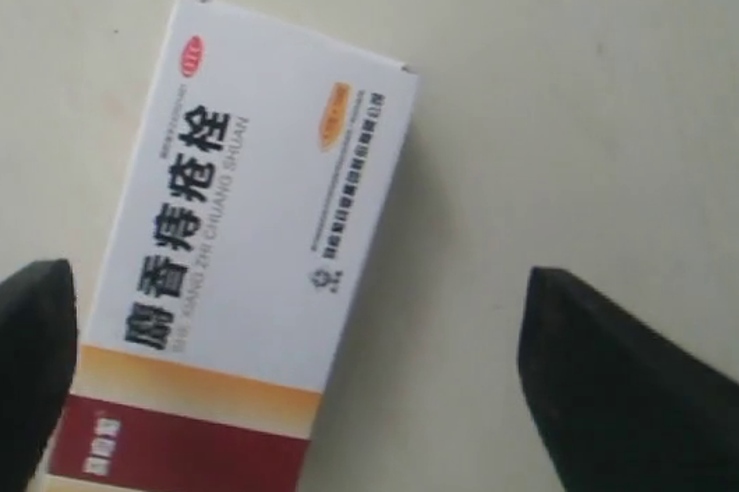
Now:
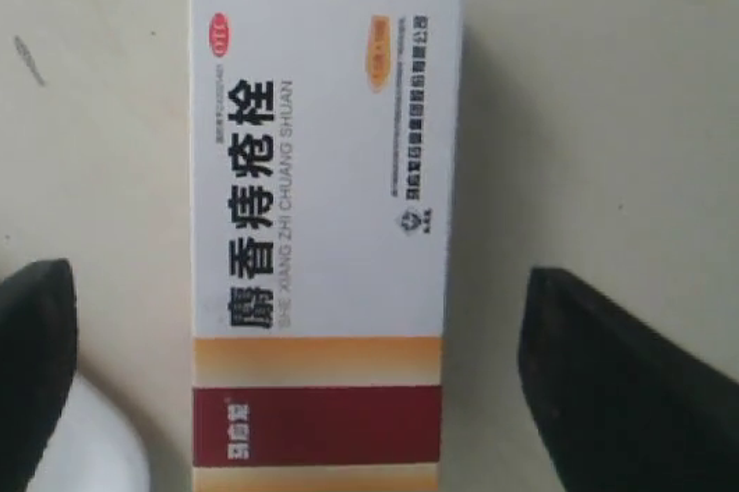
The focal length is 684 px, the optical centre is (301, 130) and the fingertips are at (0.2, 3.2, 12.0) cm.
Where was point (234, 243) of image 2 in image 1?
[150, 259]
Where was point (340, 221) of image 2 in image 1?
[257, 262]
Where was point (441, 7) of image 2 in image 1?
[398, 91]
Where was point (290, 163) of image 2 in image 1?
[226, 195]
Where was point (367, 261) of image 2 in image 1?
[272, 306]
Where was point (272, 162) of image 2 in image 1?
[209, 190]
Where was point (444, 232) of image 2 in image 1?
[349, 295]
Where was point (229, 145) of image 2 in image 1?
[171, 163]
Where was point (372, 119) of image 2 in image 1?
[312, 174]
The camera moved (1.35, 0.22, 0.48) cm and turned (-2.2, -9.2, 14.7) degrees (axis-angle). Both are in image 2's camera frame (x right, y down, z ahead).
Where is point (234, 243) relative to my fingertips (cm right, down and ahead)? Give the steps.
In image 1: (150, 259)
Lens distortion: small
Without the rotation = (150, 259) rotated by (2.2, 9.2, -14.7) degrees = (295, 249)
Parallax in x = 295 - 234 = 61 px
Pixels from centre = 295 - 301 = -6 px
Depth = (focal length * move right - pixels from centre * move ahead) / parallax = (684 * 1.35 - (-6) * 0.48) / 61 = (923.4 - (-2.88)) / 61 = 926.28 / 61 = 15.2 cm
Right of the camera = (x - centre x) * depth / focal length = (234 - 301) * 15.2 / 684 = -1.5 cm
Down from the camera = (y - centre y) * depth / focal length = (243 - 130) * 15.2 / 684 = 2.5 cm
From the fingertips = (right, down, depth) - fingertips = (-1.5, 2.5, 15.2) - (0.2, 3.2, 12.0) = (-1.7, -0.7, 3.2) cm
Between the fingers? no
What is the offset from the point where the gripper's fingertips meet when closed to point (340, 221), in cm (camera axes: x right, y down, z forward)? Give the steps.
In image 1: (257, 262)
Lens distortion: small
Without the rotation = (257, 262) rotated by (2.2, 9.2, -14.7) degrees = (398, 229)
Parallax in x = 398 - 340 = 58 px
Pixels from centre = 398 - 301 = 97 px
Depth = (focal length * move right - pixels from centre * move ahead) / parallax = (684 * 1.35 - 97 * 0.48) / 58 = (923.4 - 46.56) / 58 = 876.84 / 58 = 15.1 cm
Right of the camera = (x - centre x) * depth / focal length = (340 - 301) * 15.1 / 684 = 0.9 cm
Down from the camera = (y - centre y) * depth / focal length = (221 - 130) * 15.1 / 684 = 2.0 cm
From the fingertips = (right, down, depth) - fingertips = (0.9, 2.0, 15.1) - (0.2, 3.2, 12.0) = (0.7, -1.2, 3.1) cm
Between the fingers? no
